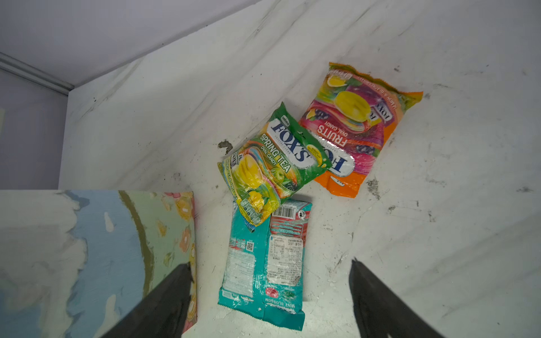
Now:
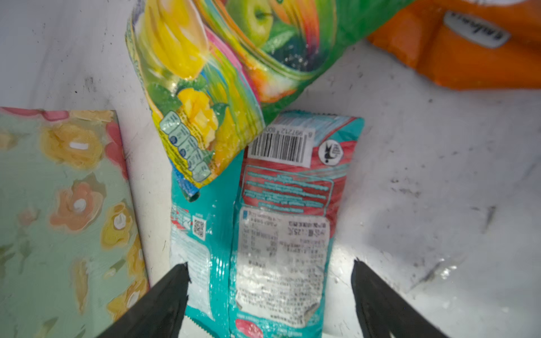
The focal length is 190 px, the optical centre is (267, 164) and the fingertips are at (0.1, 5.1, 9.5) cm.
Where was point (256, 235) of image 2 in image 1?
[276, 246]
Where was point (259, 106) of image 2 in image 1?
[279, 199]
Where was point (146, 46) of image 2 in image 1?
[238, 175]
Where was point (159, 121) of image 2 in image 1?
[240, 201]
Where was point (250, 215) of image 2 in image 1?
[273, 238]
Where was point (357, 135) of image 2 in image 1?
[310, 208]
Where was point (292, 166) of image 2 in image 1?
[289, 218]
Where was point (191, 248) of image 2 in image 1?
[244, 257]
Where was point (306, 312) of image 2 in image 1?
[295, 279]
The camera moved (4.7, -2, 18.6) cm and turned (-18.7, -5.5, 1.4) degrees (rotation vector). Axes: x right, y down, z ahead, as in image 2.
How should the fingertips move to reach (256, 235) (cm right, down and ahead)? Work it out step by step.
Same point in image 1: (276, 246)
Lens distortion: small, but non-square pixels can throw off triangulation
Estimated depth ~ 10.4 cm
Right of the camera ~ -0.6 cm
Down from the camera ~ 3.6 cm
Offset = (right, down, depth) - fingertips = (-0.6, 3.6, 10.4) - (0.1, 5.1, 9.5) = (-0.7, -1.5, 0.9) cm
If I closed now, would that point be between the fingertips? maybe
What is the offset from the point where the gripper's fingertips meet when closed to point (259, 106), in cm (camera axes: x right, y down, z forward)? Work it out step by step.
Same point in image 1: (279, 199)
Lens distortion: small
Corrected for the turn = (279, 199) rotated by (18.7, 5.5, -1.4) degrees = (298, 136)
Disparity in x = 298 - 259 = 39 px
Pixels from centre = 298 - 267 = 31 px
Depth = (focal length * move right - pixels from centre * move ahead) / disparity = (190 * 4.7 - 31 * 18.6) / 39 = (893 - 576.6) / 39 = 316.4 / 39 = 8.1 cm
Right of the camera ~ -0.3 cm
Down from the camera ~ -2.3 cm
Offset = (right, down, depth) - fingertips = (-0.3, -2.3, 8.1) - (0.1, 5.1, 9.5) = (-0.4, -7.4, -1.4) cm
If I closed now, would that point be between the fingertips? no
